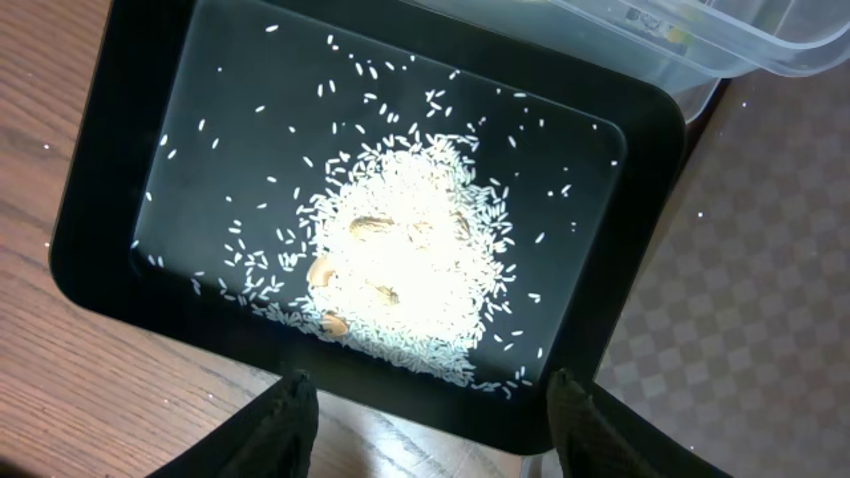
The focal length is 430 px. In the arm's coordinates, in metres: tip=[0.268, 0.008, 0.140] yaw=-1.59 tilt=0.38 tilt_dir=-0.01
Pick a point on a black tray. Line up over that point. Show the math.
Black tray: pixel (108, 279)
Going straight down, the gripper lands at: (427, 281)
Error right in the image ≈ -0.172 m
Error up in the image ≈ 0.001 m
Image right, in the arm's axes = (cos(yaw), sin(yaw)) = (cos(-1.59), sin(-1.59)) = (-0.019, -1.000)
Image up, in the arm's axes = (-sin(yaw), cos(yaw)) = (1.000, -0.019)
Move = error right × image right + error up × image up = -0.172 × (-0.019, -1.000) + 0.001 × (1.000, -0.019) = (0.004, 0.172) m
New position = tip + move = (0.268, 0.008) + (0.004, 0.172) = (0.272, 0.180) m
Length of the move = √(0.004² + 0.172²) = 0.172 m
Already lined up (within 0.02 m)? 0.172 ≥ 0.02, so no
